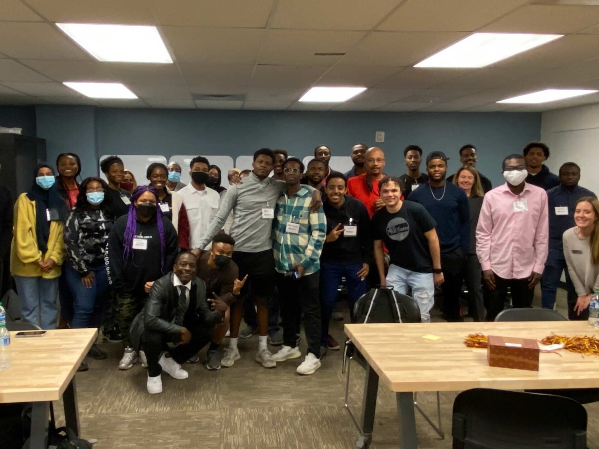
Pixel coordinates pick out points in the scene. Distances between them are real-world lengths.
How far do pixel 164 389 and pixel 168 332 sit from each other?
475mm

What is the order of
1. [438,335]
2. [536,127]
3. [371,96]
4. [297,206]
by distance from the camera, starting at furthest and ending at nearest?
[536,127] > [371,96] > [297,206] > [438,335]

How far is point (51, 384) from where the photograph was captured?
1743mm

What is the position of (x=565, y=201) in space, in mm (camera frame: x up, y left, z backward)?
(215, -2450, -4464)

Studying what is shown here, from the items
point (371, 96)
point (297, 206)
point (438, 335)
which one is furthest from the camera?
point (371, 96)

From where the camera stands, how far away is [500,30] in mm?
3309

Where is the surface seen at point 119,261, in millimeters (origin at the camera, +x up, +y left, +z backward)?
(-279, 1374, -3511)

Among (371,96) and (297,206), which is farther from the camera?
(371,96)

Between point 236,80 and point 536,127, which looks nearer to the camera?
point 236,80

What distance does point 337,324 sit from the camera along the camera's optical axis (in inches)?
193

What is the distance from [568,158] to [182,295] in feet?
22.5

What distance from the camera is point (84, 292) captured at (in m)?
3.56

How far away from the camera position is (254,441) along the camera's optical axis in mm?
2696

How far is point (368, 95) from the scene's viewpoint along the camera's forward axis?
609 centimetres

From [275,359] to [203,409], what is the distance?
0.87 m

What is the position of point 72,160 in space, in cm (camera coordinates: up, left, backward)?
(53, 186, -375)

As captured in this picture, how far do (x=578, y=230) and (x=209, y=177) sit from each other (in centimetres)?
296

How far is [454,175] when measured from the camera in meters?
5.01

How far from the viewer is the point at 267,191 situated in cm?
358

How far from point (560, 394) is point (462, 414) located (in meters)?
0.87

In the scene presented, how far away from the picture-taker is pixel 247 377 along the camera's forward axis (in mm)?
3551

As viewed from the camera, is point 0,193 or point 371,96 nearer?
point 0,193

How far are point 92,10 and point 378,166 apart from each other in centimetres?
251
